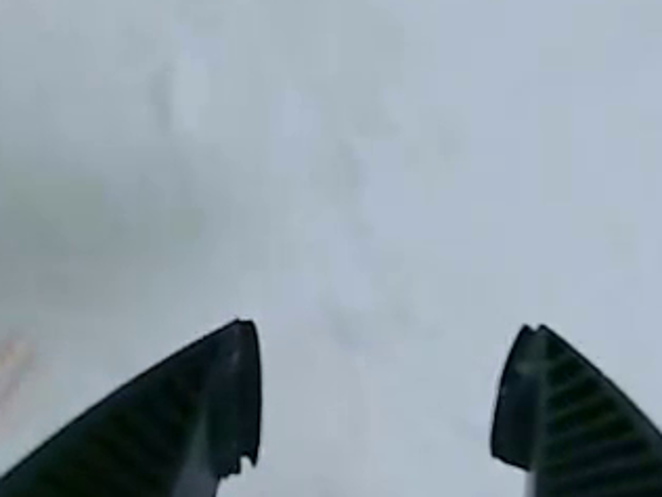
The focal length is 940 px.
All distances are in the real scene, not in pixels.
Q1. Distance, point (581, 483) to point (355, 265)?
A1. 10.8 cm.

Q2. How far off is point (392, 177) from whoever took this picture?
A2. 20.3 cm.

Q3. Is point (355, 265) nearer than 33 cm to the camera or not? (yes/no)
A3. Yes.

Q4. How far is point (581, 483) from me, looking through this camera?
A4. 10.1 cm.

